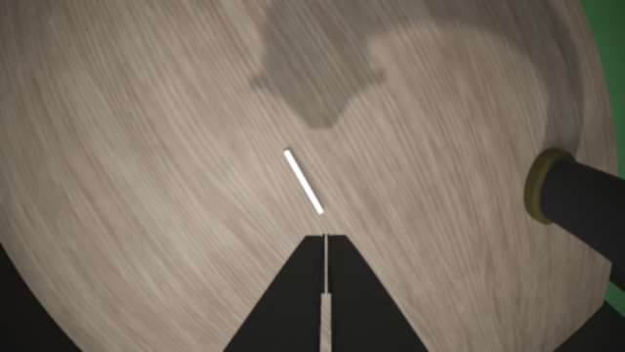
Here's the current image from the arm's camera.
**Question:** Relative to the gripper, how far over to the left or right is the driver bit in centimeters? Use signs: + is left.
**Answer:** 1.9

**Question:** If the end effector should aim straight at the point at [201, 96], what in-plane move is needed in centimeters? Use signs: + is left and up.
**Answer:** 10.7, 6.7

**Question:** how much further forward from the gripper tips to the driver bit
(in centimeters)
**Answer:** 12.3

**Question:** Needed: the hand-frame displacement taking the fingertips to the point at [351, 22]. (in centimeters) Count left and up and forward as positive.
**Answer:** -2.1, 12.8, 13.2

